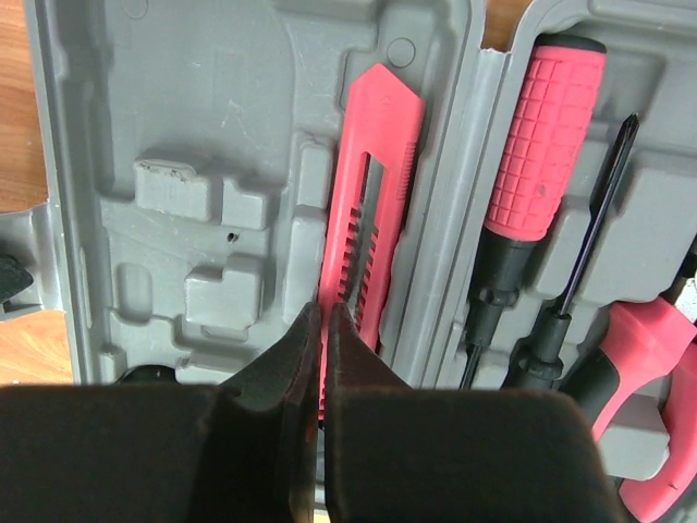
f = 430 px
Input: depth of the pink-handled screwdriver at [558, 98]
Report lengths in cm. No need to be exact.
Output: Approx. 11 centimeters.
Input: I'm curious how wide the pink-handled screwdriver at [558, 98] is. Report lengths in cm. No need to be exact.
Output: Approx. 2 centimeters.
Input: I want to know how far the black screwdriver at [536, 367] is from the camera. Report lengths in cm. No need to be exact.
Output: Approx. 15 centimeters.
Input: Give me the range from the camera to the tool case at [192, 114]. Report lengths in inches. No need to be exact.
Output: Approx. 5 inches.
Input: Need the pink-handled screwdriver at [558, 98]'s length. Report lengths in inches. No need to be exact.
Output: Approx. 4 inches.
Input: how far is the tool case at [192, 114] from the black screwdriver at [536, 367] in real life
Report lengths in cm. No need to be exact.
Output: Approx. 15 centimeters.
